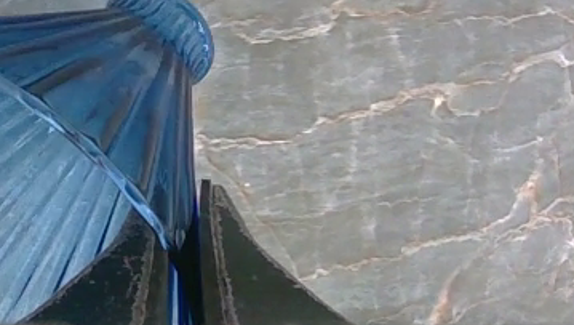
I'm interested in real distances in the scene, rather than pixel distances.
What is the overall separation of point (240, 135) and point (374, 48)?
62 mm

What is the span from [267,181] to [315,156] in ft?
0.071

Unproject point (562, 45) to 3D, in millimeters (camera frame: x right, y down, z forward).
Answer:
(116, -50, 309)

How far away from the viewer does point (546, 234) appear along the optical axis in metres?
0.349

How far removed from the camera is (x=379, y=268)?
0.310 meters

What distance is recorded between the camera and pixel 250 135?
0.841ft

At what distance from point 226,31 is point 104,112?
121mm

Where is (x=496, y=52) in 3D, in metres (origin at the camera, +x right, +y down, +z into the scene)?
(0.085, -0.046, 0.294)

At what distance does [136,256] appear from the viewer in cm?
10.1

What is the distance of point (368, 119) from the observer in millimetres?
277

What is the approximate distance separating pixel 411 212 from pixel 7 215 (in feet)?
0.620

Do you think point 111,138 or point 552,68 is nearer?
point 111,138

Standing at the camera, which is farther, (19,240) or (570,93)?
(570,93)

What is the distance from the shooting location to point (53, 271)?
0.530 ft

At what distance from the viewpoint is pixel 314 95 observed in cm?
26.2

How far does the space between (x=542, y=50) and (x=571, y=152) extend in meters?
0.058

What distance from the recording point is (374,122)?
28.0 cm

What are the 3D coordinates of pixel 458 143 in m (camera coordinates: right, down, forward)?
(0.071, -0.009, 0.303)

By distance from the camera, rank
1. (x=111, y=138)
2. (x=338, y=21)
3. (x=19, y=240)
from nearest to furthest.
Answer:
(x=111, y=138)
(x=19, y=240)
(x=338, y=21)

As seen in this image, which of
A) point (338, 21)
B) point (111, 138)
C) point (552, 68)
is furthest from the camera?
point (552, 68)

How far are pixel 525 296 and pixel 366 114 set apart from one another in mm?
146

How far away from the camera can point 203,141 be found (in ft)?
0.814
